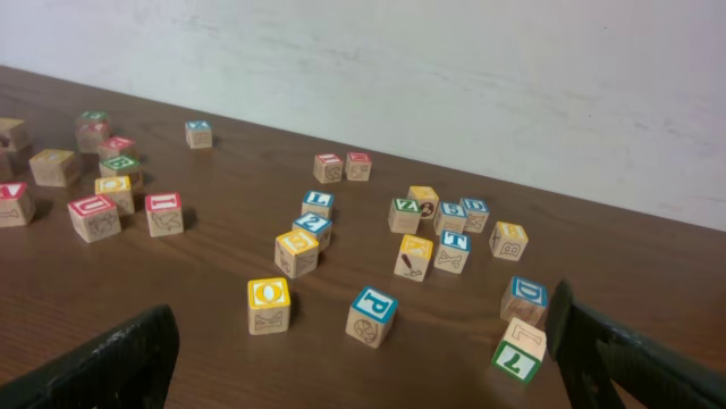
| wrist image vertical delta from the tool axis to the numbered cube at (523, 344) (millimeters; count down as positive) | 144 |
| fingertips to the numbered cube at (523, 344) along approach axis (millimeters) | 139 |
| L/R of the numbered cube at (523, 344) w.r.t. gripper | right |
